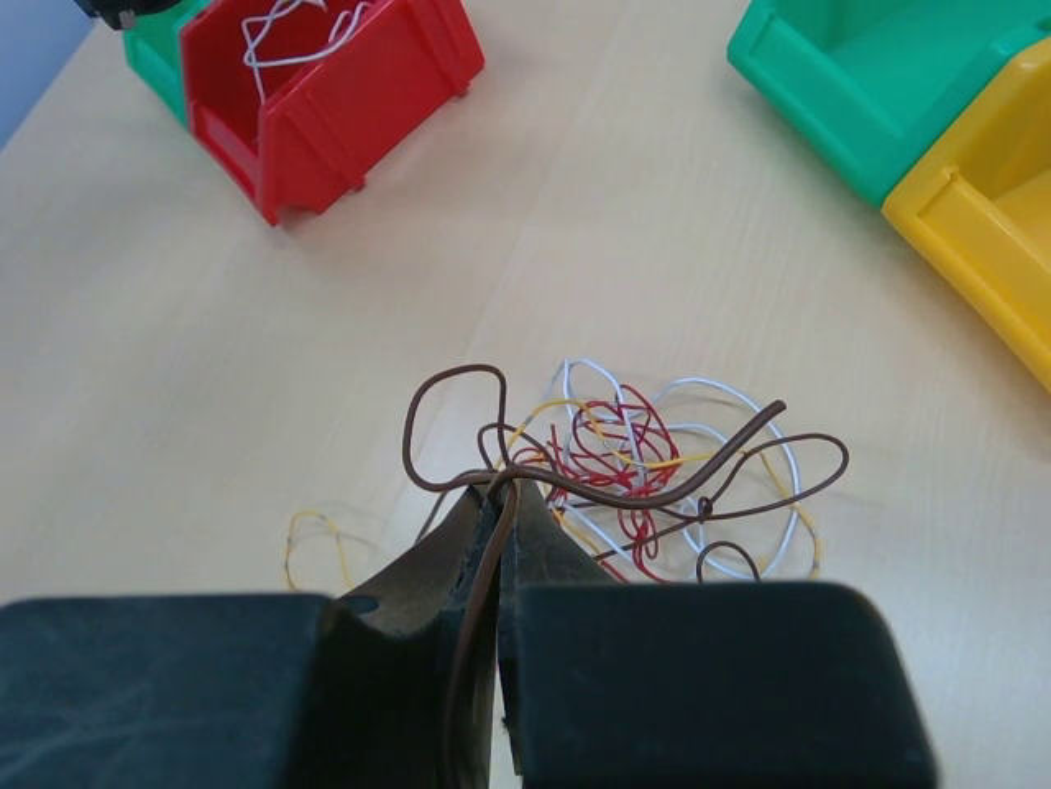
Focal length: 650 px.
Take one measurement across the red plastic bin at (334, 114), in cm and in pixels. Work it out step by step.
Real size ≈ 15.6 cm
Edge pixels: (189, 112), (432, 112)
Size in pixels = 432 − 189 = 243 px
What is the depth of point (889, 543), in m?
0.246
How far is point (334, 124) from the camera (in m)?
0.363
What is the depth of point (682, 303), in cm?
31.0
